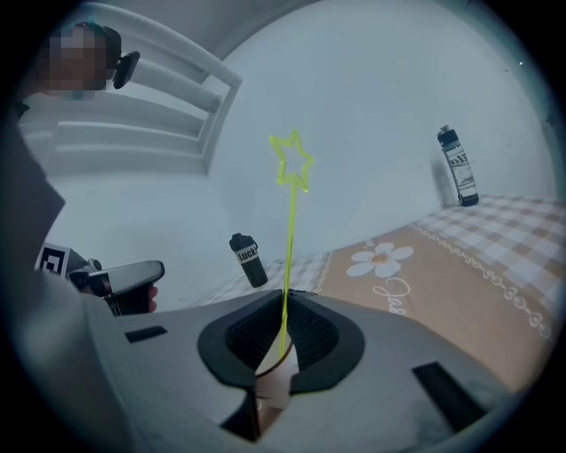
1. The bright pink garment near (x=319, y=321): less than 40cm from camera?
I can't find the bright pink garment in this picture.
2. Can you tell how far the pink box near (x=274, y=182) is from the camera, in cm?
I can't find the pink box in this picture.
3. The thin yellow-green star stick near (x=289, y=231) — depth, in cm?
Approx. 61.5cm.
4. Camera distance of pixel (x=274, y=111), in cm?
Approx. 54.0cm.
